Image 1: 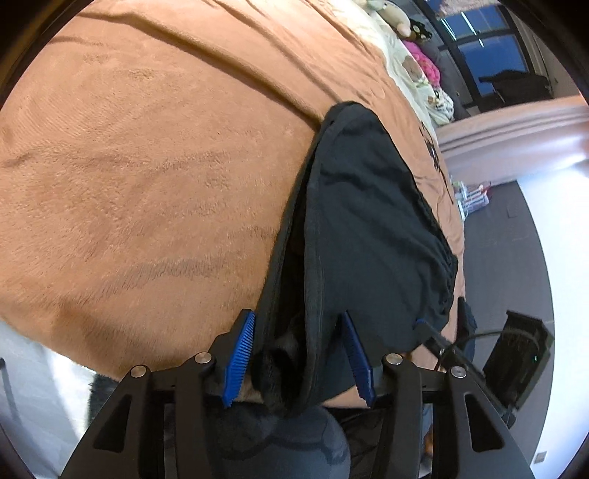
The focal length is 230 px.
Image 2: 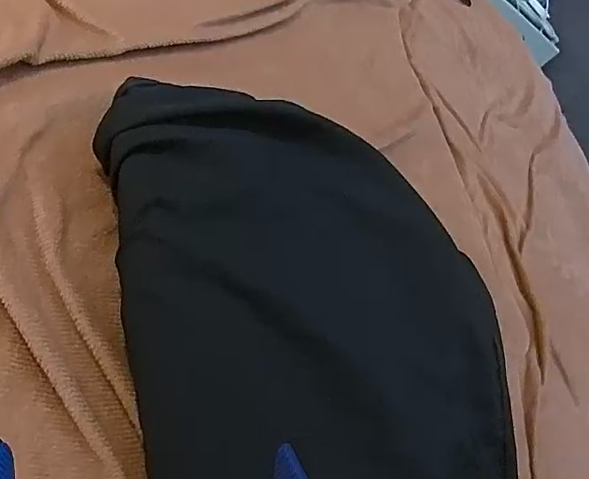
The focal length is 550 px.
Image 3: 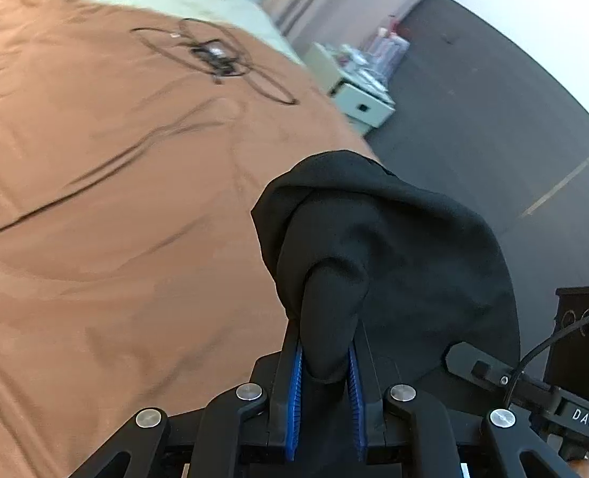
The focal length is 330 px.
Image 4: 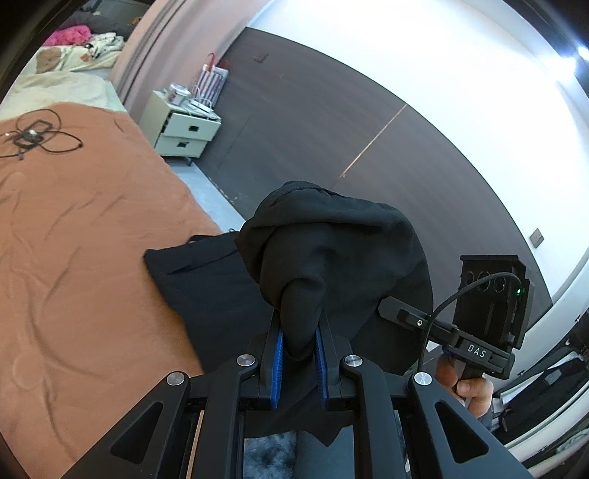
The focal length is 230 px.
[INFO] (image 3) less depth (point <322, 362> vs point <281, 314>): point <322, 362>
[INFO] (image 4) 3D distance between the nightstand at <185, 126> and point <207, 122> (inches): 5.8
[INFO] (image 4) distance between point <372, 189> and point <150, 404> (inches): 44.6
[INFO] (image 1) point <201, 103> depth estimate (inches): 4.4
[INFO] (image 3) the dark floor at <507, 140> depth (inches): 46.1
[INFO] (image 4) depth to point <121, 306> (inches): 9.8
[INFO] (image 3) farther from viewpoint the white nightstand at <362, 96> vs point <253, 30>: white nightstand at <362, 96>
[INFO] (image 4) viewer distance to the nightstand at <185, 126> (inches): 43.3
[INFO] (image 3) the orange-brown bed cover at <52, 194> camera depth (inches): 11.2
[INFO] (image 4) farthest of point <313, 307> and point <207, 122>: point <207, 122>
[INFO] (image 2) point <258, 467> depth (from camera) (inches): 6.9
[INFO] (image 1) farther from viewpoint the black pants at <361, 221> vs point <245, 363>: black pants at <361, 221>
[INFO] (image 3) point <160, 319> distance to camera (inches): 11.0
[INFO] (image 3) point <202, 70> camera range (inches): 22.4
